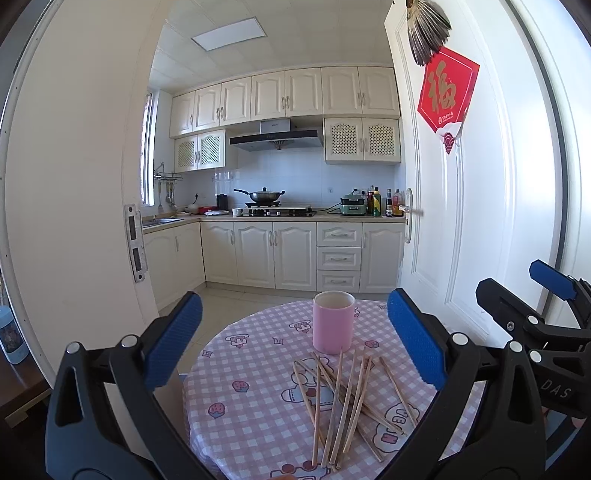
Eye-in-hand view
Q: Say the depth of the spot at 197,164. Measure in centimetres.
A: Somewhere near 246.0 cm.
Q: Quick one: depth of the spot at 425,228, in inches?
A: It's 32.5 in away.
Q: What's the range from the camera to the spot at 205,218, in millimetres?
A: About 2258 mm.
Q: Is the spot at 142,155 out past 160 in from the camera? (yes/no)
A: No
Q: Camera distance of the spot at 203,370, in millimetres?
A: 357 mm, roughly.
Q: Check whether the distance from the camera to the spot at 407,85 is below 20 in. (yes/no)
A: No
